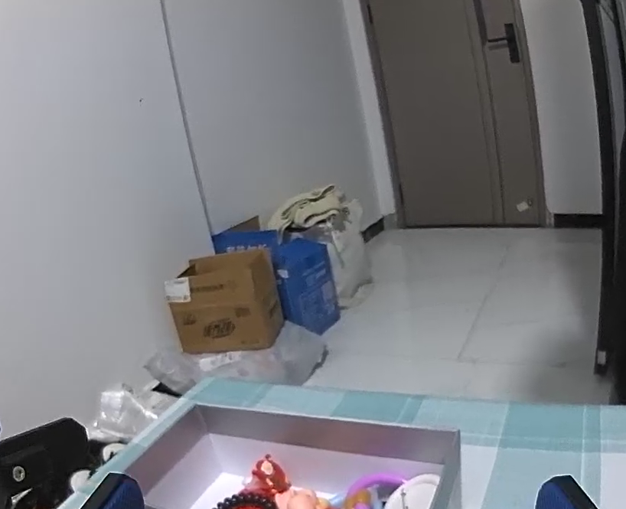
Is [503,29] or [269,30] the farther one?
[503,29]

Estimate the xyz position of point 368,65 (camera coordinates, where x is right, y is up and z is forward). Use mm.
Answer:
(282, 1038, 2417)

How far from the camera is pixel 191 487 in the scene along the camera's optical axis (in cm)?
28.7

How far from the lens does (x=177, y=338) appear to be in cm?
130.3

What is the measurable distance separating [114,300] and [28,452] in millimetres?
1091

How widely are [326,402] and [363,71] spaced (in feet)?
7.732

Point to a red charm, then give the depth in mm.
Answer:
(270, 474), 276 mm

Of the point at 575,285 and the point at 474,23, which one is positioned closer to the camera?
the point at 575,285

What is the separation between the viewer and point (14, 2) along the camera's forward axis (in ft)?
2.787

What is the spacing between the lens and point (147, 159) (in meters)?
1.250

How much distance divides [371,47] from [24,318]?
2.157 m

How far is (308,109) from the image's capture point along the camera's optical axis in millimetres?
2021

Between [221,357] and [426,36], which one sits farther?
[426,36]

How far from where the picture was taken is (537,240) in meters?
2.066

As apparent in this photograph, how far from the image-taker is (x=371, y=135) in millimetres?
2544

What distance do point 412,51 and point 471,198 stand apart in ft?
2.799

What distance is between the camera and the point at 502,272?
1.738 metres

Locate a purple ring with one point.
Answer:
(368, 491)

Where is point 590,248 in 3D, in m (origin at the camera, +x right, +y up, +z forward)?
(1.229, 0.073, 1.859)
